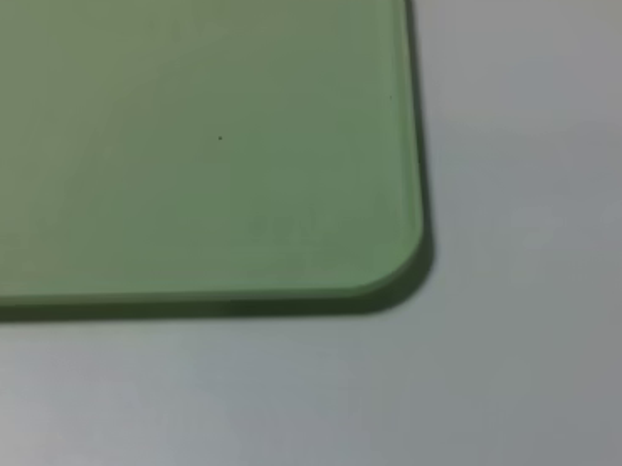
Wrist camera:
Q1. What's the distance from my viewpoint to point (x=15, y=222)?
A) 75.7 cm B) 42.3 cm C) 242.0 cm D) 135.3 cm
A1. B) 42.3 cm

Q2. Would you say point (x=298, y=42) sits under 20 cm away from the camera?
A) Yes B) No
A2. B) No

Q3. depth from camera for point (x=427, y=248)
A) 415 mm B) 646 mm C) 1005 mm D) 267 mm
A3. A) 415 mm

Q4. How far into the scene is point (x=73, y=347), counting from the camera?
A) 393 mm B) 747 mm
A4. A) 393 mm

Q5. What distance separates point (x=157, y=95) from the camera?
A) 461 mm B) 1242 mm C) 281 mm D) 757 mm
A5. A) 461 mm

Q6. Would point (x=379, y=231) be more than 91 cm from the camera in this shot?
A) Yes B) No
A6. B) No

